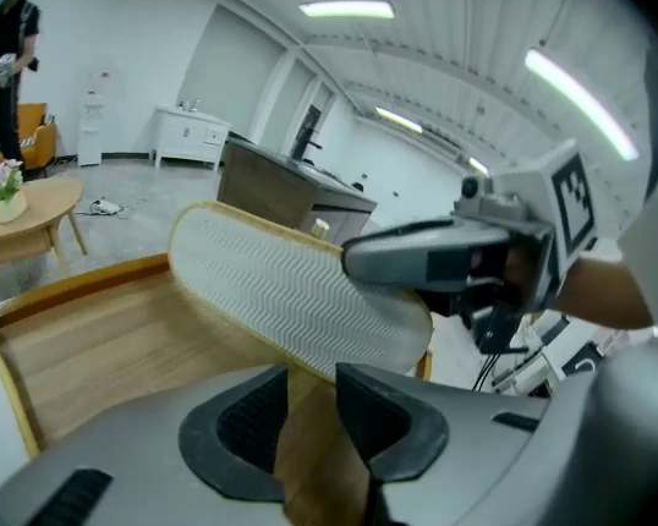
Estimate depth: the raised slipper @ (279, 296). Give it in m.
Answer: 0.138
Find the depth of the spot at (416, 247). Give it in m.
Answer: 0.104
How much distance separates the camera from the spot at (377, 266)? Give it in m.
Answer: 0.115
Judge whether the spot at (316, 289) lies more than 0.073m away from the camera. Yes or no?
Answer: yes
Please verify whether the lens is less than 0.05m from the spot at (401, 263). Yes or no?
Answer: no
